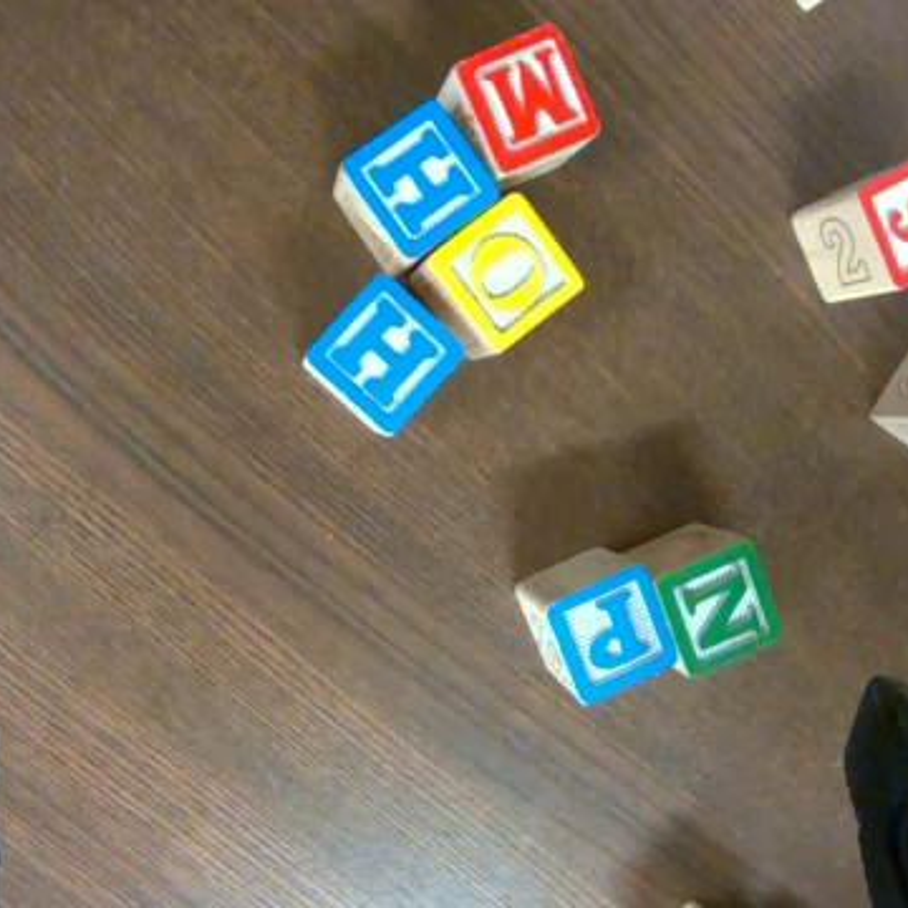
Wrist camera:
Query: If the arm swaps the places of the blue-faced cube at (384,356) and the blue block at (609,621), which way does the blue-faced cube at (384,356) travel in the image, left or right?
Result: Right
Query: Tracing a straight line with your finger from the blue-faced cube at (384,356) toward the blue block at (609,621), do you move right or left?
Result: Right
